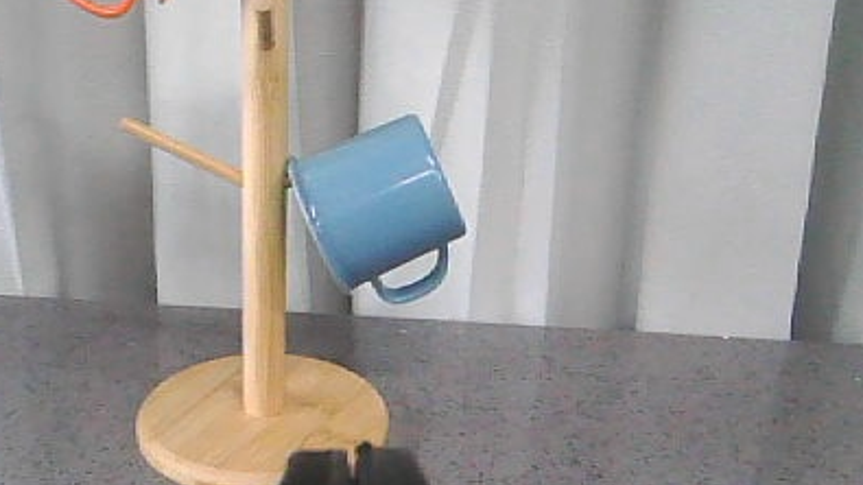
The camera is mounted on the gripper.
Operator: Grasp planning: width of the cup at pixel column 376, row 199? Use centimeters.
Robot: 6.7
Operator: In this picture, how far from the camera is the wooden mug tree? Use centimeters.
Robot: 54.7
